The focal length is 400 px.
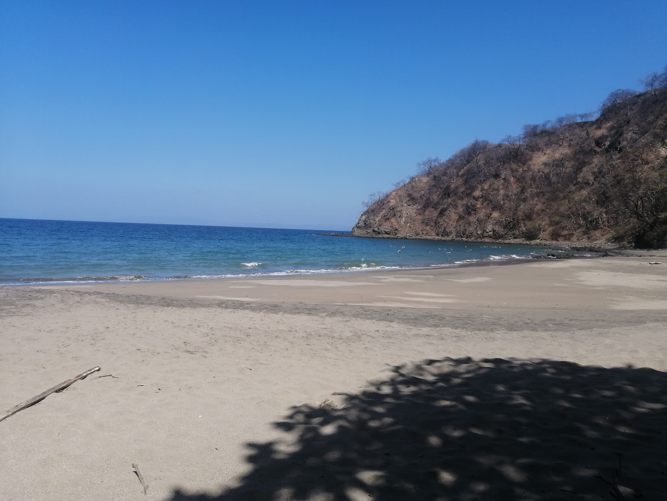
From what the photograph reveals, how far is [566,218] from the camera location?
57.1m

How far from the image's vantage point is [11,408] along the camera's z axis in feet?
13.5

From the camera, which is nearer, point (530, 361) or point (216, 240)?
point (530, 361)

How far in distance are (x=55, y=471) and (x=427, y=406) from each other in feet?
10.9

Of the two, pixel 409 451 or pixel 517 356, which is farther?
pixel 517 356

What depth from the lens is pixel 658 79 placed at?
59.0 meters

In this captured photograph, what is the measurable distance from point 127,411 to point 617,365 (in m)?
6.05

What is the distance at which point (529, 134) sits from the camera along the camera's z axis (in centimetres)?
7600

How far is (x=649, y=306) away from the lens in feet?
34.7

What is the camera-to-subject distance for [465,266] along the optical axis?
83.1 ft

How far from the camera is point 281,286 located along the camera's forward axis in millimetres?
15273

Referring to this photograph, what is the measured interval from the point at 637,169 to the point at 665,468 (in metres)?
56.7

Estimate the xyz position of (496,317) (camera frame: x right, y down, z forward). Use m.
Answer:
(3.74, 1.55, 9.23)

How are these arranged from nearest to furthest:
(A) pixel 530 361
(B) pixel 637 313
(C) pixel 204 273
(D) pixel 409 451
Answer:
(D) pixel 409 451 < (A) pixel 530 361 < (B) pixel 637 313 < (C) pixel 204 273

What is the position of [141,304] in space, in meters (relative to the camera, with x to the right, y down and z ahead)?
(-4.95, 1.41, 10.38)

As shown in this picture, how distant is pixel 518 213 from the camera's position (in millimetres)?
65000

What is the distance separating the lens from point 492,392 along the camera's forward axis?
4.44 meters

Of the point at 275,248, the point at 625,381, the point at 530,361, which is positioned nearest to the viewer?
the point at 625,381

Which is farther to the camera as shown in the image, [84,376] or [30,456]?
[84,376]

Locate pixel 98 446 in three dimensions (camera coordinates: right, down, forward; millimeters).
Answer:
(-2066, 1715, 3529)

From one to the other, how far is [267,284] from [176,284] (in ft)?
11.0

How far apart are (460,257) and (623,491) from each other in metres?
33.7

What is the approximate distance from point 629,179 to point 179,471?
168 ft
